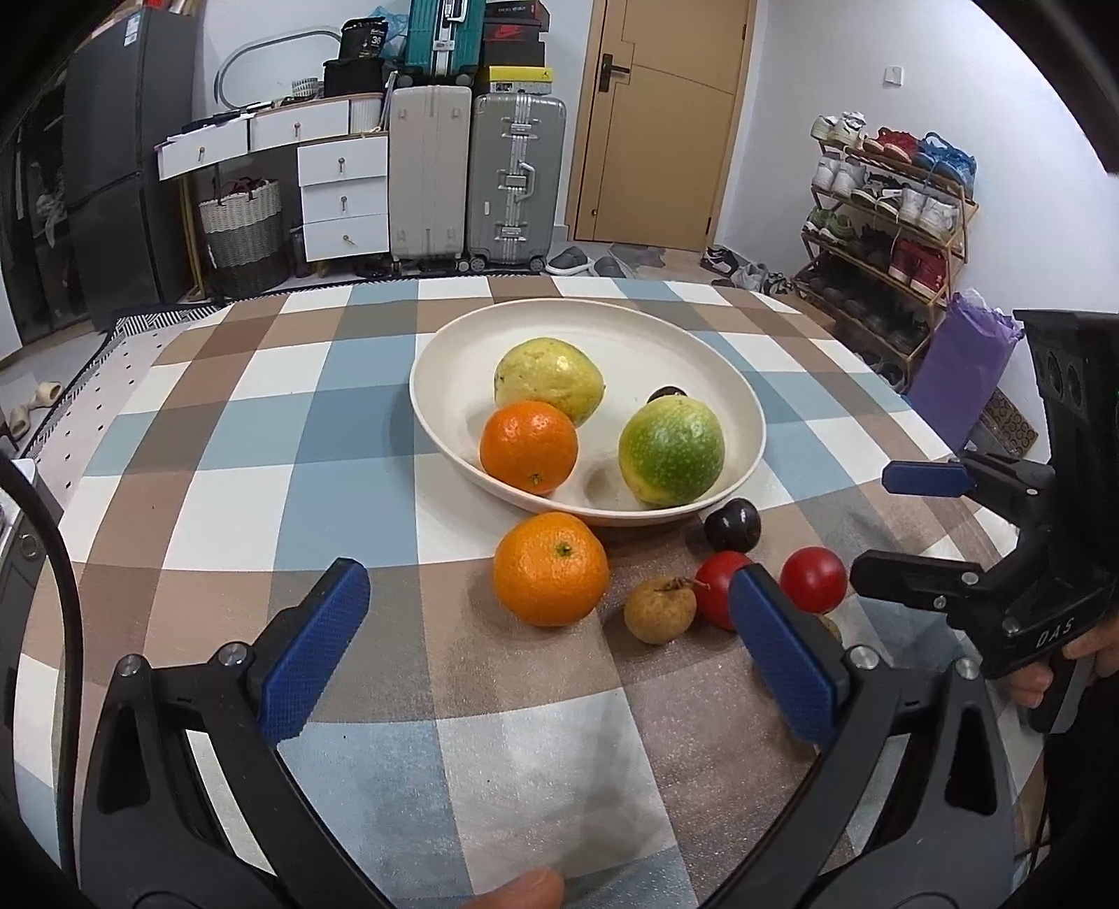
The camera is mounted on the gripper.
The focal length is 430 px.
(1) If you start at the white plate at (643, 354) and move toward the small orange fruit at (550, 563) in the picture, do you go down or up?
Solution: Down
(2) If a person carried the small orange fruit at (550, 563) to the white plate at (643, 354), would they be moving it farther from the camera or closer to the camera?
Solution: Farther
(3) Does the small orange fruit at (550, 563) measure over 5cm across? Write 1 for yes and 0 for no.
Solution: 0
